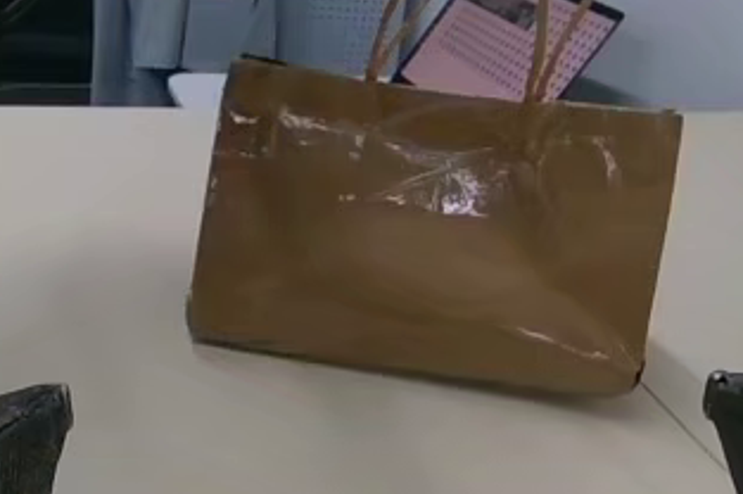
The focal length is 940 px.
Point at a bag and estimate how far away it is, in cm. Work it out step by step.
Location: (392, 229)
Edges: (229, 81), (677, 154)
Size in the image = √((677 − 229)² + (154 − 81)²) = 454 px
True size ≈ 19.6 cm
Distance = focal length × true size ÷ size in the image = 940 × 19.6 ÷ 454 = 40.6 cm
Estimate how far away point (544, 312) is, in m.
0.40
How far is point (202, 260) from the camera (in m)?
0.43
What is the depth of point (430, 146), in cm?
41.6
